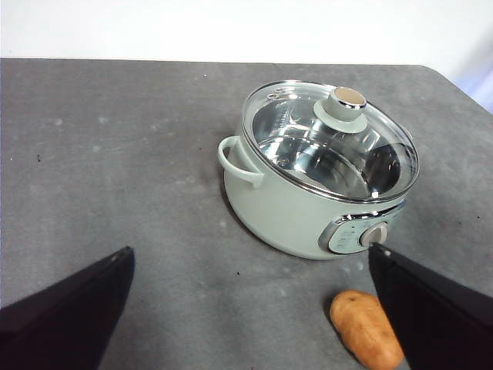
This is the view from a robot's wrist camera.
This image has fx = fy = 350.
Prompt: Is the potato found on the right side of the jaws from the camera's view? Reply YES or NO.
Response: YES

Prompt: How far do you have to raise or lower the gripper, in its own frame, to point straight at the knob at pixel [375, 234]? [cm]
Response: The up/down offset of the knob at pixel [375, 234] from the tool axis, in the gripper's own frame, is 12.8 centimeters down.

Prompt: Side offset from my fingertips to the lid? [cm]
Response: The side offset from the fingertips to the lid works out to 11.9 centimeters to the right.

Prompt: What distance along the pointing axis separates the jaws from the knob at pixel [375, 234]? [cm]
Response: Measured along the approach axis, the fingertips are short of the knob at pixel [375, 234] by 25.4 centimeters.

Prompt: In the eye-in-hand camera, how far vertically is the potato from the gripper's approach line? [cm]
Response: In the gripper frame, the vertical correction needed to align with the potato is 19.9 centimeters down.

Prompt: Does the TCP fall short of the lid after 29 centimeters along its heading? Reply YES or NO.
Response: YES

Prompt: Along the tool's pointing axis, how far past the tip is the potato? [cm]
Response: For the fingertips to be even with the potato, the arm must advance 19.7 centimeters.

